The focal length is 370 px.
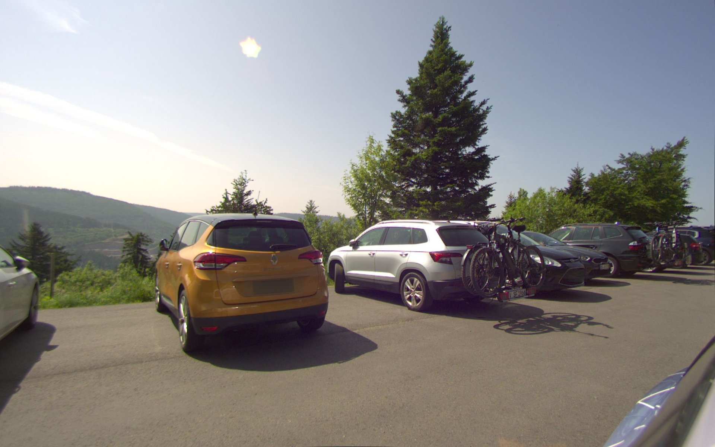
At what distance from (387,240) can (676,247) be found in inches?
343

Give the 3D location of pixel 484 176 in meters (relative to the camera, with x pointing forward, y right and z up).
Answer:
(18.56, 6.61, 2.05)

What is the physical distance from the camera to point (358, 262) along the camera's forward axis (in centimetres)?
802

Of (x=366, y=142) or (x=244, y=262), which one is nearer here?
(x=244, y=262)

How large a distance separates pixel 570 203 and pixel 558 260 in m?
28.9

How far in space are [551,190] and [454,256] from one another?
34191mm

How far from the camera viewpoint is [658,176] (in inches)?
1304

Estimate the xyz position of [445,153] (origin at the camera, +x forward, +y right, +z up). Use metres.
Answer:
(17.06, 4.29, 2.91)

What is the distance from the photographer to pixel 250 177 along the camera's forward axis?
2234 centimetres

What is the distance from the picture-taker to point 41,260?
73312 millimetres

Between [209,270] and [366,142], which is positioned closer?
[209,270]

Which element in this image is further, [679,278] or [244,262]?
[679,278]

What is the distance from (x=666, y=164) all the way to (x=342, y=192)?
3714cm

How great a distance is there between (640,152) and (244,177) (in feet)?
121

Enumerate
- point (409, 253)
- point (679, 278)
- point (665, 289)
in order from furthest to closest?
point (679, 278)
point (665, 289)
point (409, 253)

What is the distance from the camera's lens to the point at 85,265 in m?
47.3

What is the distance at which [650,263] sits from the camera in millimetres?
10727

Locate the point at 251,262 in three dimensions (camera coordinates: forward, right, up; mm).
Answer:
(4270, -1170, -478)

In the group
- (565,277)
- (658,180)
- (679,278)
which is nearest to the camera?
(565,277)

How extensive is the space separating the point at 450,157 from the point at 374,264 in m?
11.0

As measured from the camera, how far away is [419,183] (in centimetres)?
1771

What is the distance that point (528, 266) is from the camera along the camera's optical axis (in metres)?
6.24

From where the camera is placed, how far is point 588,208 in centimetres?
3284
